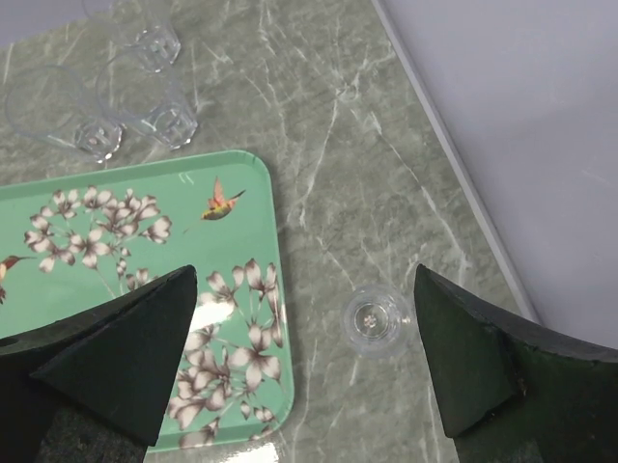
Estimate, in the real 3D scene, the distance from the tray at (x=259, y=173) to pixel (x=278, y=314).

161 mm

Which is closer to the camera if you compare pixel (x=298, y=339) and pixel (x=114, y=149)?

Pixel (x=298, y=339)

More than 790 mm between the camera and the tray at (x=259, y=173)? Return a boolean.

False

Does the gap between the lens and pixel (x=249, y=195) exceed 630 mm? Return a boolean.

False

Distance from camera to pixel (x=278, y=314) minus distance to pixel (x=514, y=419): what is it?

330 mm

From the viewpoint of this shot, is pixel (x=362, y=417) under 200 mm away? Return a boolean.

False

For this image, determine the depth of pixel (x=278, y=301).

404 mm

